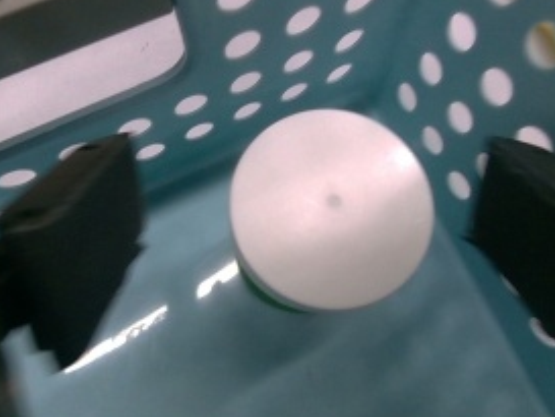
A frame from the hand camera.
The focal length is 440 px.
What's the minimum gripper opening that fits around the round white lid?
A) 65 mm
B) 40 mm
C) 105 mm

B

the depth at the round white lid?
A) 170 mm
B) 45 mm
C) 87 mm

C

